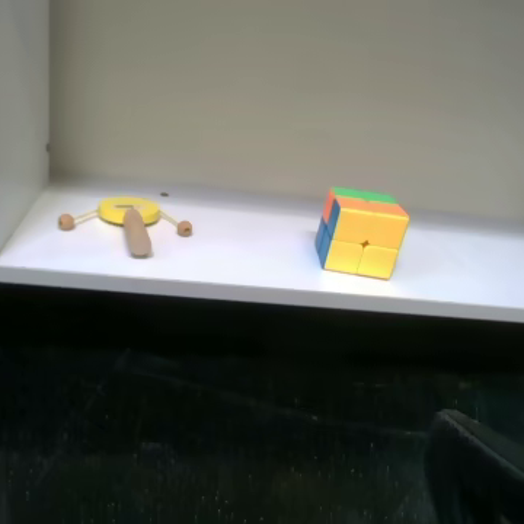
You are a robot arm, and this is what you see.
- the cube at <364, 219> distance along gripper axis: 227 mm
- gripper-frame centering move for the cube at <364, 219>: 107 mm right, 50 mm down
